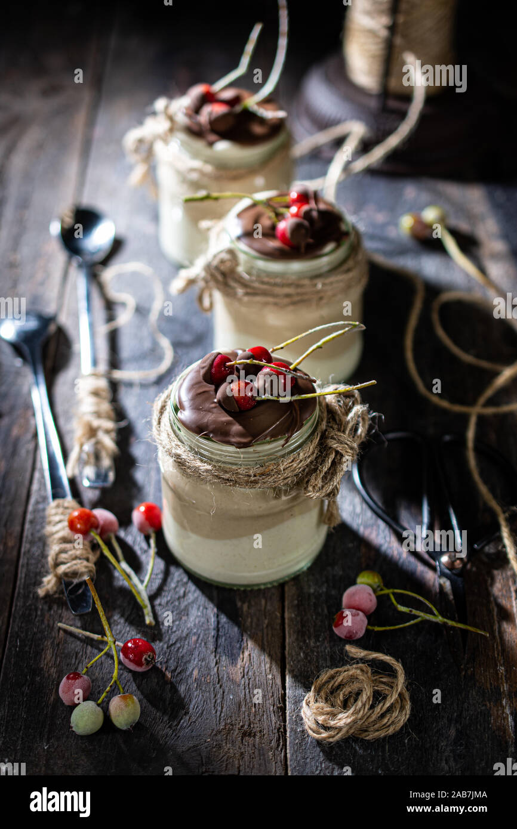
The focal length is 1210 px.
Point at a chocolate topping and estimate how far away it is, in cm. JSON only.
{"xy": [239, 422], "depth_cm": 46.5}
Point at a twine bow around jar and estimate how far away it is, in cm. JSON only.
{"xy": [289, 469], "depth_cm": 46.9}
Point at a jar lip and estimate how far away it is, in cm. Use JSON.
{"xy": [233, 451], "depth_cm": 46.4}
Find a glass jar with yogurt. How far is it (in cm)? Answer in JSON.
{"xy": [238, 513], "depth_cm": 48.1}
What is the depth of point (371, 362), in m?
0.622
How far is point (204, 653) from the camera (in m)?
0.499
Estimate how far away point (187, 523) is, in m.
0.498
